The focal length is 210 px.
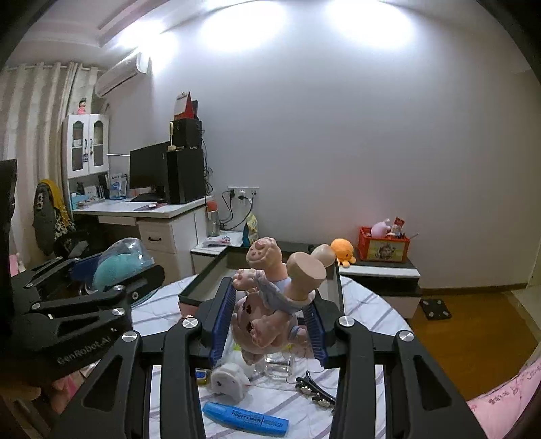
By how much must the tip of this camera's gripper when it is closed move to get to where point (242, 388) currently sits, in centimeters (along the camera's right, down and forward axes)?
(-2.9, 14.8, 6.4)

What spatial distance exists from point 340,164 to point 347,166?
0.05 m

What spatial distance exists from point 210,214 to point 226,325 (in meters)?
1.43

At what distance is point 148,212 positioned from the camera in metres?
1.11

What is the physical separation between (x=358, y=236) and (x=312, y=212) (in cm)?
37.4

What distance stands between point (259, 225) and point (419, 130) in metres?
1.38

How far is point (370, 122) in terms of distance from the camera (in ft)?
3.63

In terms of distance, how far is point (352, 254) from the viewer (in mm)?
1155

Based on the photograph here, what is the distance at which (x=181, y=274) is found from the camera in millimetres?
1218

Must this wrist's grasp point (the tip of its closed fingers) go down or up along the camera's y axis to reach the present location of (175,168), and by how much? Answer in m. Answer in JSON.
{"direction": "up", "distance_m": 0.438}

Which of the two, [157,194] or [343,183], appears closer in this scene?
[343,183]

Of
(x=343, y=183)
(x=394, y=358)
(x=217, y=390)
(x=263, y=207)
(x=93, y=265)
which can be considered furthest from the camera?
(x=263, y=207)

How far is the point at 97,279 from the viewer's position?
12.2cm

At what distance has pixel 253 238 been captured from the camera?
1413mm

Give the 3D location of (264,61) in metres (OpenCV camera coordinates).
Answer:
(-0.008, -1.223, 1.127)

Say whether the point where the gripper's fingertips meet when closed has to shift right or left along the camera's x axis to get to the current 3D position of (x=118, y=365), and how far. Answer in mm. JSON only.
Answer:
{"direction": "left", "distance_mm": 52}

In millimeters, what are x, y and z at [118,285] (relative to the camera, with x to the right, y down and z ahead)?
(-90, 33, 101)

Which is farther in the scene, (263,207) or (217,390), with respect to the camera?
(263,207)

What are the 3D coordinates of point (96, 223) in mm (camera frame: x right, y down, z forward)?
(-1645, -83, 1537)

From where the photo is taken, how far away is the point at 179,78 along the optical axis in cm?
130.8

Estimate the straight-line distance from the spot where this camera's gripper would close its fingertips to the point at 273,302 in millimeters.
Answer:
40

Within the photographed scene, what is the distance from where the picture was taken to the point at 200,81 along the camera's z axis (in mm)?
1284

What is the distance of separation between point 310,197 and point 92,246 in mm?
1883

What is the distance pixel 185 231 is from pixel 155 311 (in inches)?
37.16

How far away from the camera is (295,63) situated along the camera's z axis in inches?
42.75

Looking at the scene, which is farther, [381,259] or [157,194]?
[157,194]

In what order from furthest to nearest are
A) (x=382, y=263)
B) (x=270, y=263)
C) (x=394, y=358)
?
1. (x=382, y=263)
2. (x=270, y=263)
3. (x=394, y=358)
